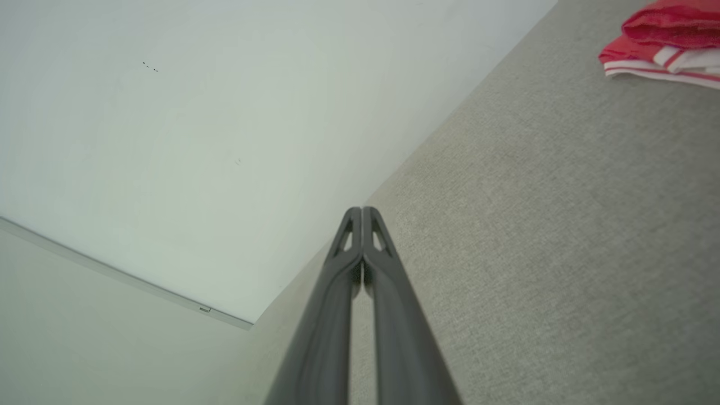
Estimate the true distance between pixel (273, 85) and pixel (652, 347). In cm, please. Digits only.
64.9

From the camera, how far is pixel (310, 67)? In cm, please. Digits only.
56.7

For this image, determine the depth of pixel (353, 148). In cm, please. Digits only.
66.1

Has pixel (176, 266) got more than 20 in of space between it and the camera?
yes

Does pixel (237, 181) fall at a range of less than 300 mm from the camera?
no

